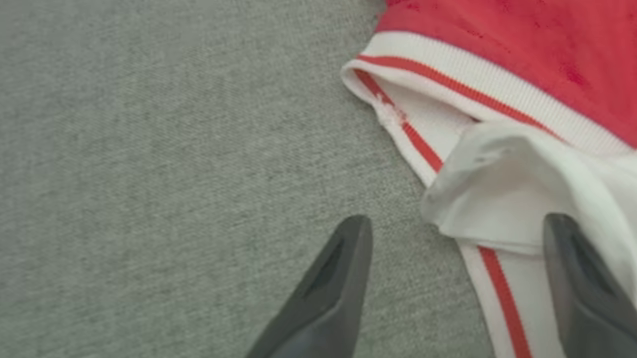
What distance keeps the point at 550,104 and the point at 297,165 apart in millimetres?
73

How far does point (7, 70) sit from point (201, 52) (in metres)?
0.064

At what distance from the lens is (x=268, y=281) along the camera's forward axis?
0.407 feet

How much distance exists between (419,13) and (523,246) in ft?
0.244

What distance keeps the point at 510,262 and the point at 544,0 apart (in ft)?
0.288

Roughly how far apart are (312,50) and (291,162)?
0.138 feet

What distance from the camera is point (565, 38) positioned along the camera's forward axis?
13.7 centimetres

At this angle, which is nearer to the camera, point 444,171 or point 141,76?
point 444,171

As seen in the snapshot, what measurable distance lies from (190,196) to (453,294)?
2.94 inches

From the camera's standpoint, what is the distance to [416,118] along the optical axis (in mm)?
137

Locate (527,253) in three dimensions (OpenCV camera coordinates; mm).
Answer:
(51, 18, 113)

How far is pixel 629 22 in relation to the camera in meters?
0.135

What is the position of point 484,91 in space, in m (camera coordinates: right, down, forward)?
(0.045, -0.025, 0.129)

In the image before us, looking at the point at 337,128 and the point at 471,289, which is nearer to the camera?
the point at 471,289

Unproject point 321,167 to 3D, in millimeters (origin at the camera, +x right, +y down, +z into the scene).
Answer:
(1, -3, 137)

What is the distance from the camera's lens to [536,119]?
0.125 metres

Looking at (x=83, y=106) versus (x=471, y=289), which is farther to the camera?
(x=83, y=106)

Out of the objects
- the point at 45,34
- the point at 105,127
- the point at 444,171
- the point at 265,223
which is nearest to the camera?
the point at 444,171

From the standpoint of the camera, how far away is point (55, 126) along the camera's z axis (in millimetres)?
164

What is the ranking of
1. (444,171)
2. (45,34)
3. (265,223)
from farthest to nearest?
(45,34), (265,223), (444,171)

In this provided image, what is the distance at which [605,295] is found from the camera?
0.232 feet

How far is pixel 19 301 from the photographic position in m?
0.137

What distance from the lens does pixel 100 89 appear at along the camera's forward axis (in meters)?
0.168
